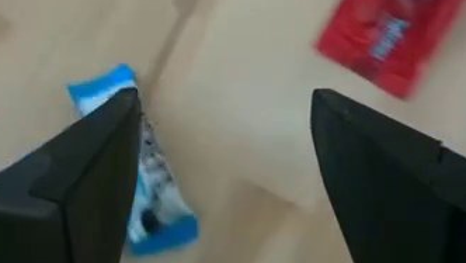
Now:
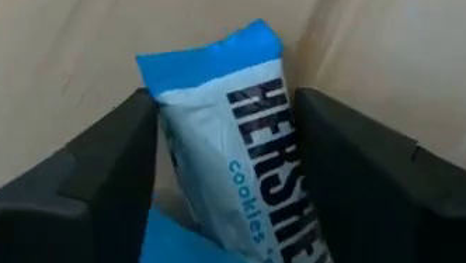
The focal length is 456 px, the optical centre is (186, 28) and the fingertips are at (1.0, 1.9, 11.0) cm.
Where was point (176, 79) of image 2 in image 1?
[89, 91]
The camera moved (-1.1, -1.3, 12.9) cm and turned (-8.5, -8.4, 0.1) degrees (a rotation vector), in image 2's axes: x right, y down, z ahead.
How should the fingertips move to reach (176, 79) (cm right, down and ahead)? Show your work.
Same point in image 1: (89, 91)
Lens distortion: small
Corrected for the turn = (89, 91) rotated by (8.5, 8.4, -0.1) degrees = (158, 22)
Parallax in y = 22 - 79 = -57 px
Pixels from centre = 22 - 28 = -6 px
Depth = (focal length * move down - pixels from centre * move ahead) / parallax = (456 * (-1.3) - (-6) * 12.9) / (-57) = (-592.8 - (-77.4)) / (-57) = -515.4 / (-57) = 9.0 cm
Right of the camera = (x - centre x) * depth / focal length = (176 - 186) * 9.0 / 456 = -0.2 cm
Down from the camera = (y - centre y) * depth / focal length = (79 - 28) * 9.0 / 456 = 1.0 cm
From the fingertips = (right, down, depth) - fingertips = (-0.2, 1.0, 9.0) - (1.0, 1.9, 11.0) = (-1.2, -0.9, -2.0) cm
Between the fingers? maybe
